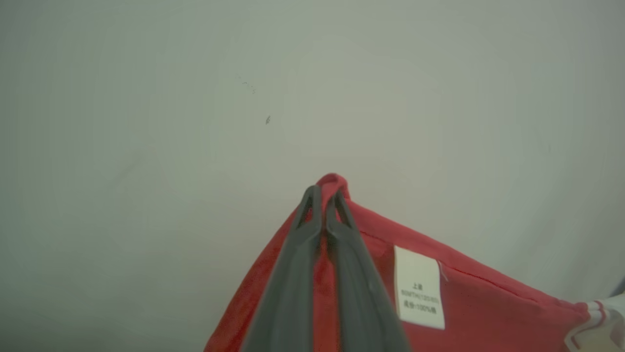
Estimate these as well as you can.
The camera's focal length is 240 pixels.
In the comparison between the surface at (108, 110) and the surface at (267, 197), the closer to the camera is the surface at (108, 110).
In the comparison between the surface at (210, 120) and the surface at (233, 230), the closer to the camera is the surface at (210, 120).
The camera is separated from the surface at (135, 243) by 25 centimeters.
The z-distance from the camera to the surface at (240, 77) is 24 centimeters.
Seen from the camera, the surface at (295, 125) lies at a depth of 27 centimeters.
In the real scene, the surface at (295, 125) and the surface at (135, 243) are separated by 22 centimeters, point to point.
